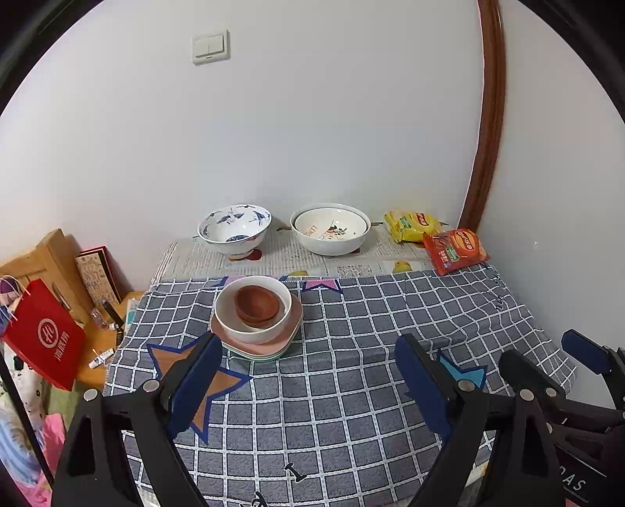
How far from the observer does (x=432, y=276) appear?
517mm

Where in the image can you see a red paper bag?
[43,335]

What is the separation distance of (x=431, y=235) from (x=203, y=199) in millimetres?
612

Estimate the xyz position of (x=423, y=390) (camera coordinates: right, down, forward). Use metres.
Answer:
(0.046, 0.048, 0.080)

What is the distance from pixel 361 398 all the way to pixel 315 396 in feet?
0.22

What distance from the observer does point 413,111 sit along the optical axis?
508 mm

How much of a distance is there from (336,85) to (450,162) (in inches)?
16.94

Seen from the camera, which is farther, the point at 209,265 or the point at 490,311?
the point at 209,265

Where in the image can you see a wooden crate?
(47,257)

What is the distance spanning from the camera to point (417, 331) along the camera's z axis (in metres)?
0.40

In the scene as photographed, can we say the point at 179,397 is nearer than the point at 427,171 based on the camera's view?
Yes

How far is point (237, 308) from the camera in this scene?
0.36 metres

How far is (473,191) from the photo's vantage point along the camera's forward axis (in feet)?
2.15

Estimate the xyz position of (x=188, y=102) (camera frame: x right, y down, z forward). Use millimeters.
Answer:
(-290, -409, 420)

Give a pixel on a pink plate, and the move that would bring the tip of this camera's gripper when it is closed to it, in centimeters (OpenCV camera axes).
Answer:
[295,318], offset (-2.2, 4.1, 25.4)

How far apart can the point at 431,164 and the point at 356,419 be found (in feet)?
2.29

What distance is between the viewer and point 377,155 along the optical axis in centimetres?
58.7

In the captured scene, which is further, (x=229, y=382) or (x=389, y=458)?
(x=229, y=382)

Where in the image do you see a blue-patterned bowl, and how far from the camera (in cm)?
[234, 228], 62.0 cm

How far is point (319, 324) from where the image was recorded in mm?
421

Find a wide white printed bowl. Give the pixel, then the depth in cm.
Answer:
[330,230], 64.2 cm

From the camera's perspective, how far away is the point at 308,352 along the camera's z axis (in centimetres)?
37.5

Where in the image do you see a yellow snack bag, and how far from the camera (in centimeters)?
(410, 226), 60.2 centimeters
